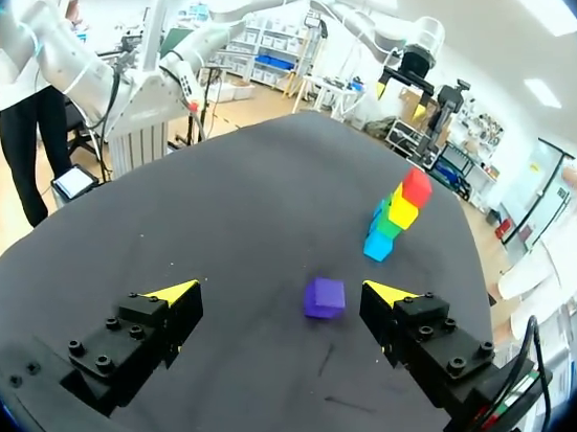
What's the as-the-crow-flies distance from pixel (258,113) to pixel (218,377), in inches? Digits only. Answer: 123.7
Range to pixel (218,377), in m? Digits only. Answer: 0.135
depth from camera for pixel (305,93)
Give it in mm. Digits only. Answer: 3907
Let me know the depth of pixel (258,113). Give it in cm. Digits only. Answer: 284.0
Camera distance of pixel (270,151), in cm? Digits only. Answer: 42.0
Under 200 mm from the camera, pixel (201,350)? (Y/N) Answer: Y.
